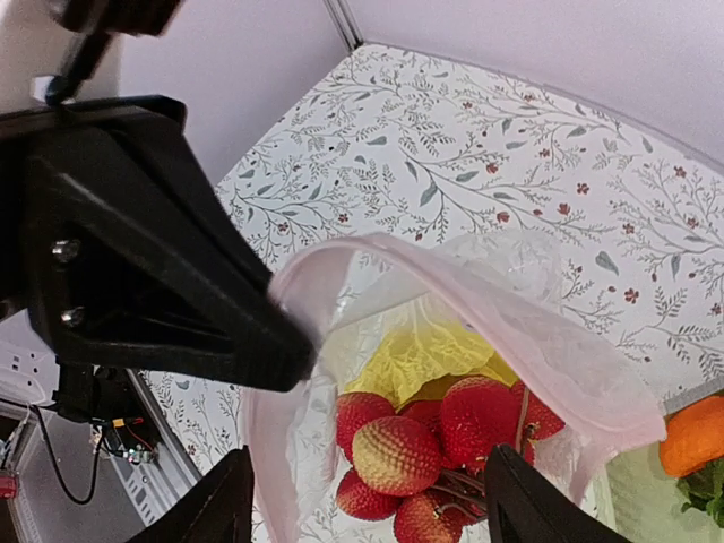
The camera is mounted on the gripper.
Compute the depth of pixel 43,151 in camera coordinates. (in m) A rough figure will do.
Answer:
0.06 m
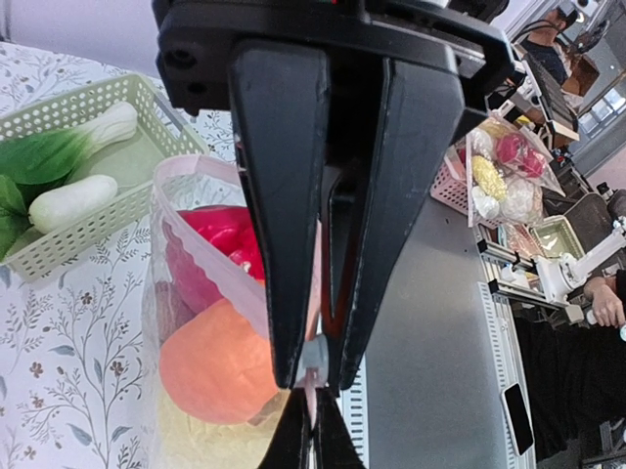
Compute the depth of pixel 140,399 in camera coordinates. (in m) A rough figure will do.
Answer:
0.30 m
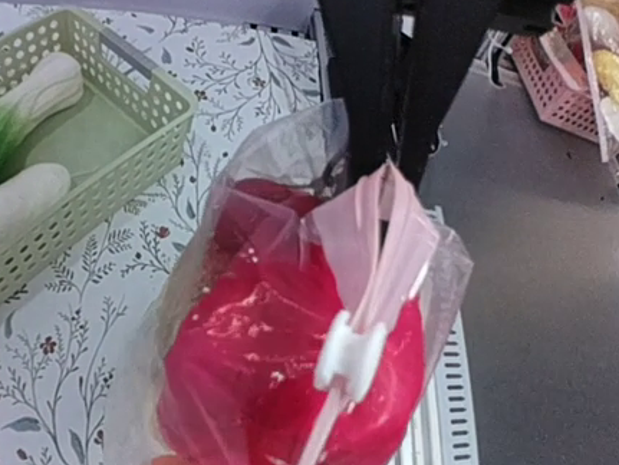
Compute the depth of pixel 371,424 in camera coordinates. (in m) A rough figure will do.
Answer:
0.10 m
